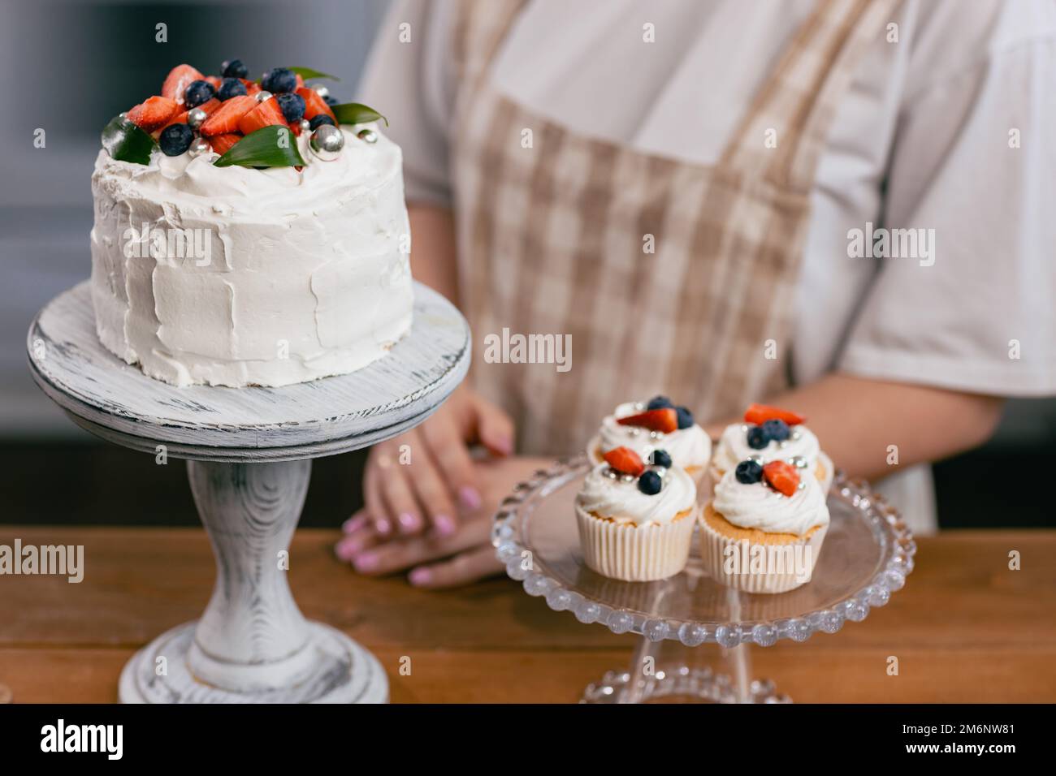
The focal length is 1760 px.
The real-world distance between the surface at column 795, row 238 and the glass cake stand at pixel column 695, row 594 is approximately 15.5 inches.
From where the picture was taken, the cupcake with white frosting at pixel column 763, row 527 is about 39.5 inches away.
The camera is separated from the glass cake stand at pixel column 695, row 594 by 39.3 inches.
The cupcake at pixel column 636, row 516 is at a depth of 39.3 inches.
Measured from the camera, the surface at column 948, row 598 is 46.9 inches away.
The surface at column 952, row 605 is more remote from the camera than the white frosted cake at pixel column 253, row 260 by 9.4 inches.
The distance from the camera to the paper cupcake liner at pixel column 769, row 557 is 38.9 inches.
